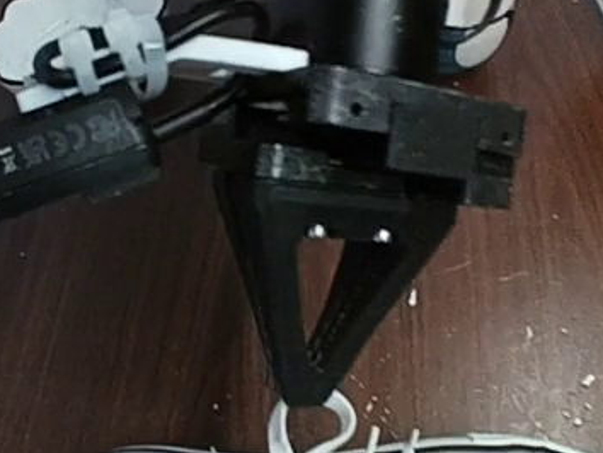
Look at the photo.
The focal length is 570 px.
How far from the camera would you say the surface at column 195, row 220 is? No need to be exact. Around 32 cm
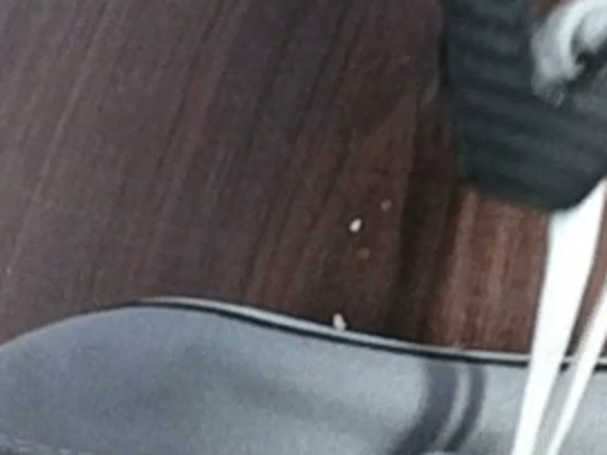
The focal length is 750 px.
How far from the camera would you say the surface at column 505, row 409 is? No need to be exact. Around 11 cm
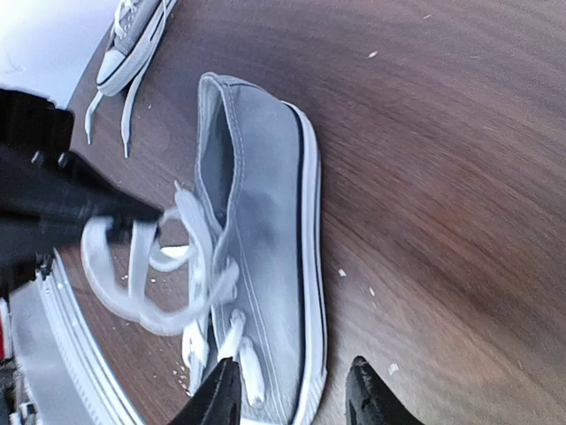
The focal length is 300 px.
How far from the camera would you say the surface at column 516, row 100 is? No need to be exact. Around 13 cm
